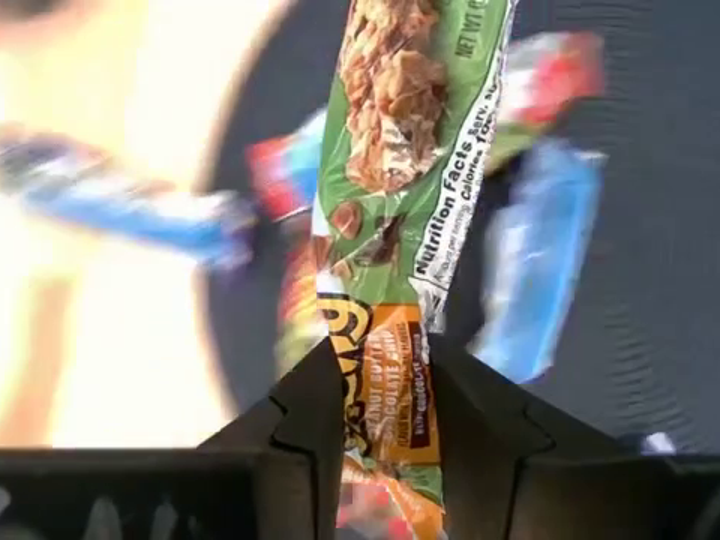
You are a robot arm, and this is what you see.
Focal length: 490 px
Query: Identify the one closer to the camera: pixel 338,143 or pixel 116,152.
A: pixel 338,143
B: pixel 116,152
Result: A
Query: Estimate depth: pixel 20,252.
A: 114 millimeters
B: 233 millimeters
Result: B
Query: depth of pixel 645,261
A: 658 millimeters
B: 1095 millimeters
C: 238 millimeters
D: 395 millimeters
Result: C
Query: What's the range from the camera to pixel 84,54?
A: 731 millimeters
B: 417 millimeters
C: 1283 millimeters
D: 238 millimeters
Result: D
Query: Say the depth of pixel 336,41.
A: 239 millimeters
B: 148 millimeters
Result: A
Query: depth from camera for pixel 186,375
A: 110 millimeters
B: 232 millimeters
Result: B
